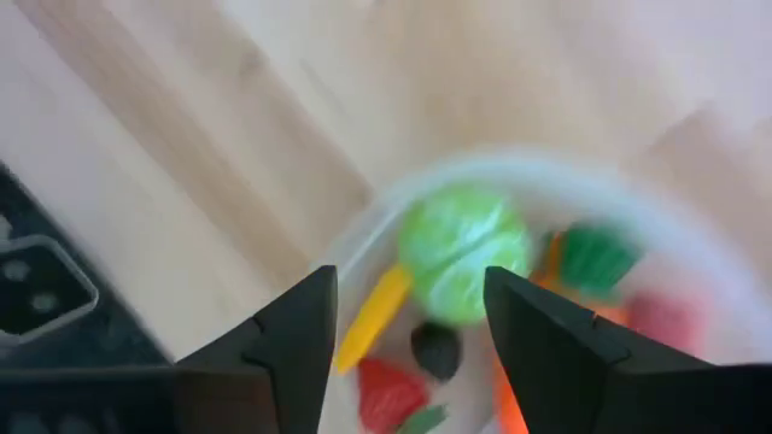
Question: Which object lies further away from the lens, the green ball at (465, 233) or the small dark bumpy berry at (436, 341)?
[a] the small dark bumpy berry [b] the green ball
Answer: [a] the small dark bumpy berry

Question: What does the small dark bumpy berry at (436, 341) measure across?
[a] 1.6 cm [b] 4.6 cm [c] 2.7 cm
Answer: [c] 2.7 cm

